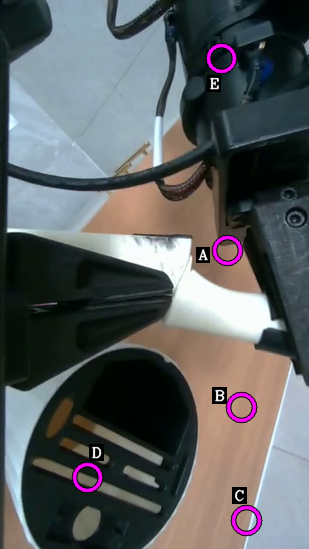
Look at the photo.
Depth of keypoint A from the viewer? 25.1 inches.
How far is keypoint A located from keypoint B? That's roughly 13.5 inches.
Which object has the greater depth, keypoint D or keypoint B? That's keypoint B.
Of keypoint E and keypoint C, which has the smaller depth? Keypoint E, by the look of it.
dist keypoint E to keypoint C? Roughly 29.0 inches.
